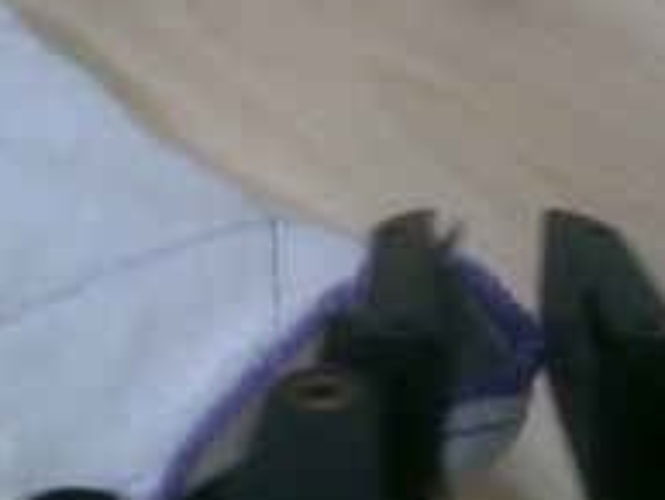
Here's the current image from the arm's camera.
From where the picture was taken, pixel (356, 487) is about 5.9 cm away.
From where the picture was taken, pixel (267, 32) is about 19.9 cm away.
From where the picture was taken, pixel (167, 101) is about 19.4 cm away.
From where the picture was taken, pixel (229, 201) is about 17.1 cm away.
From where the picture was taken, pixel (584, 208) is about 15.9 cm away.
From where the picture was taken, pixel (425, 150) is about 17.4 cm away.
